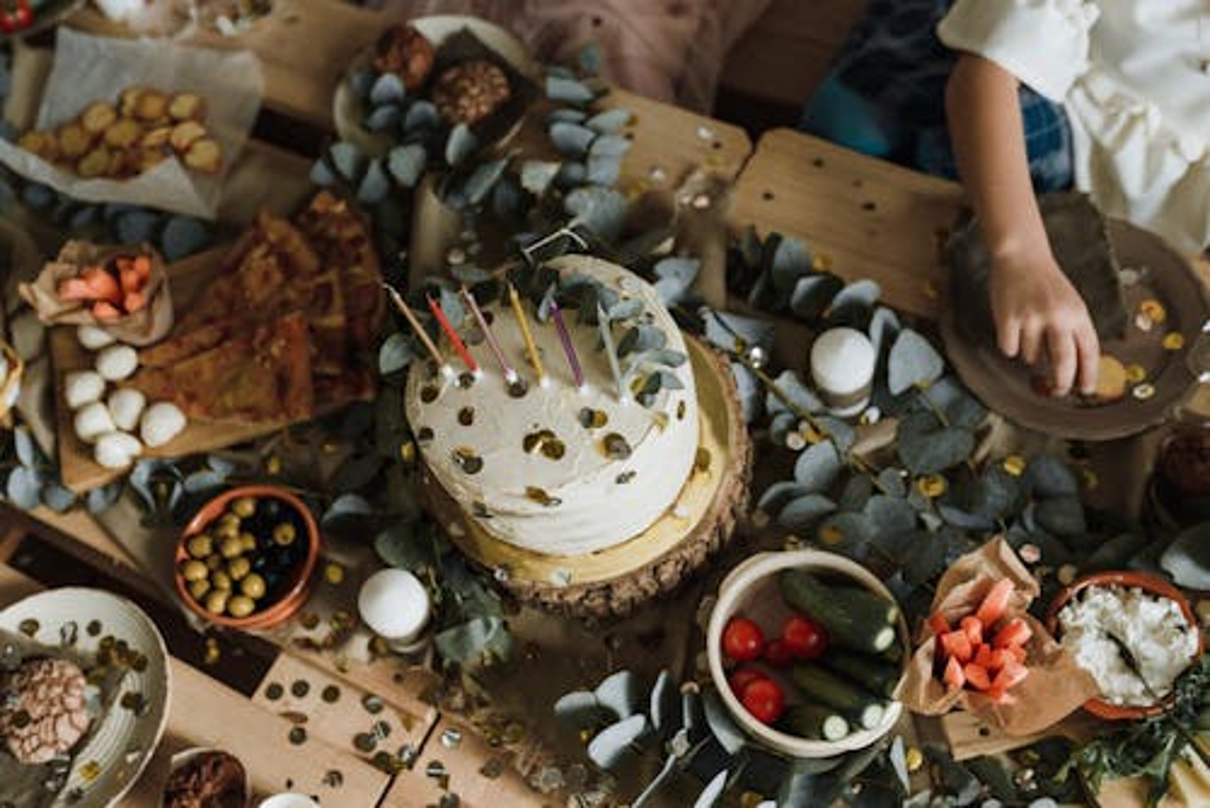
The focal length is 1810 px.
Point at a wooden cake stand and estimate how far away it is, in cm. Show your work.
Location: (649, 547)
Edge pixels: (509, 591), (751, 451)
Size in pixels = sqrt((751 - 509)^2 + (591 - 451)^2) = 280 px
Real size: about 20.2 cm
Depth = focal length * real size / size in pixels = 1810 * 20.2 / 280 = 130.6 cm
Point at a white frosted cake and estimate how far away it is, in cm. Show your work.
Location: (562, 424)
Edge pixels: (427, 465), (693, 383)
Size in pixels = sqrt((693 - 427)^2 + (465 - 383)^2) = 278 px
Real size: about 18.7 cm
Depth = focal length * real size / size in pixels = 1810 * 18.7 / 278 = 121.8 cm
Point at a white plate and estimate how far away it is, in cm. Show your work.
Location: (436, 37)
Edge pixels: (332, 119), (504, 30)
Size in pixels = sqrt((504 - 332)^2 + (119 - 30)^2) = 194 px
Real size: about 17.0 cm
Depth = focal length * real size / size in pixels = 1810 * 17.0 / 194 = 158.6 cm
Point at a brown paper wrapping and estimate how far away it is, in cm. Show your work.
Location: (1041, 649)
Edge pixels: (954, 564), (1039, 731)
Size in pixels = sqrt((1039 - 954)^2 + (731 - 564)^2) = 187 px
Real size: about 12.4 cm
Depth = focal length * real size / size in pixels = 1810 * 12.4 / 187 = 120.0 cm
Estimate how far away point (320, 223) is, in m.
1.53
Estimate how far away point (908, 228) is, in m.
1.48
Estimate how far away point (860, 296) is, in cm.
140.9
